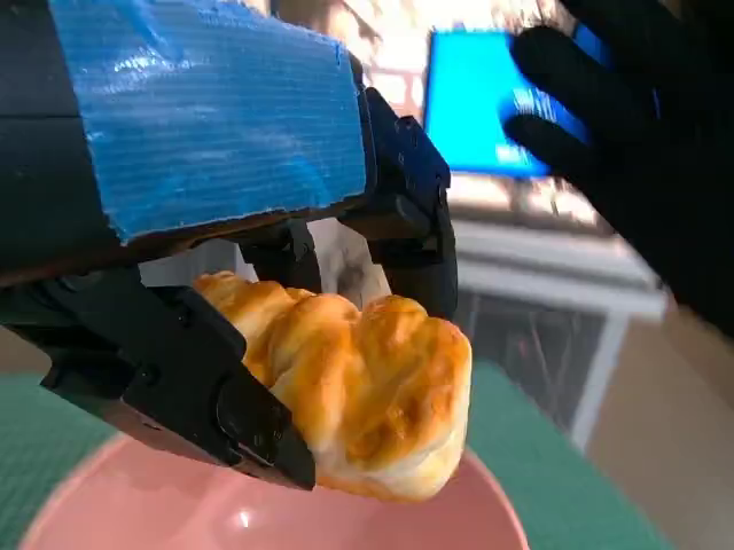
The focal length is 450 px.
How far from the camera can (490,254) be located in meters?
1.110

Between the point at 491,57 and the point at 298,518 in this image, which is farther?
the point at 491,57

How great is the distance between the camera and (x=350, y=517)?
0.279 meters

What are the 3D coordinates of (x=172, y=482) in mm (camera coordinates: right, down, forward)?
(-103, 109, 237)

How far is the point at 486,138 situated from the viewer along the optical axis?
1.192 metres

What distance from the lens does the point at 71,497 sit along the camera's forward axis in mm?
184

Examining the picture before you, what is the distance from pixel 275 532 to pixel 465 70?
46.38 inches

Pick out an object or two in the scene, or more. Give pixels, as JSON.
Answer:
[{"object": "bread", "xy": [367, 394]}]

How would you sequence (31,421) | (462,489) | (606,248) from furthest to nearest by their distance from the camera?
1. (606,248)
2. (31,421)
3. (462,489)

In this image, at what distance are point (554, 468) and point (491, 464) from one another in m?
0.055

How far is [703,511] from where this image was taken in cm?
137.7

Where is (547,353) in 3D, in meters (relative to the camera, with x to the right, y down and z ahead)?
(0.598, 0.249, 1.472)

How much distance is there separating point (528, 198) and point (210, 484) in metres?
1.262

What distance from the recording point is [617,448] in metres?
1.608

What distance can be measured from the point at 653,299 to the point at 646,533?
0.883 m

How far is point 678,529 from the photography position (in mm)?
1304

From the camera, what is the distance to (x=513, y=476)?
360 millimetres

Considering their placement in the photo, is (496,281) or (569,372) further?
(569,372)
